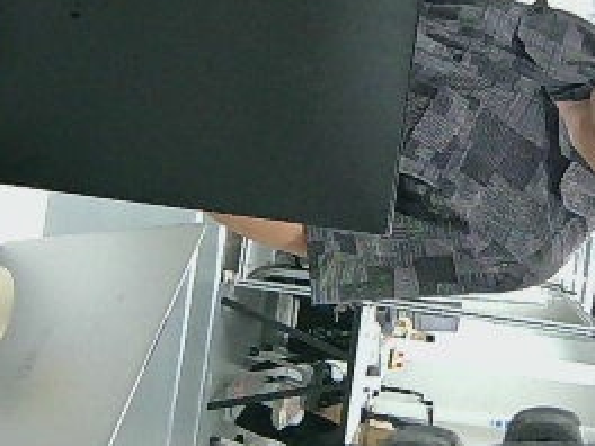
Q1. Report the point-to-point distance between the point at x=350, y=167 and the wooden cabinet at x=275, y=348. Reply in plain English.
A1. I'd need a view that shows the wooden cabinet, and this one doesn't.

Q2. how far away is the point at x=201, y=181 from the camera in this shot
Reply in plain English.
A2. The point at x=201, y=181 is at a depth of 792 mm.

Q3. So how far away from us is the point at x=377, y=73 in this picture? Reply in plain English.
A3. The distance from the camera to the point at x=377, y=73 comes out to 751 mm.

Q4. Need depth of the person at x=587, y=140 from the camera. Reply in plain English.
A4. Along the camera's viewing axis, the person at x=587, y=140 is 1084 mm out.

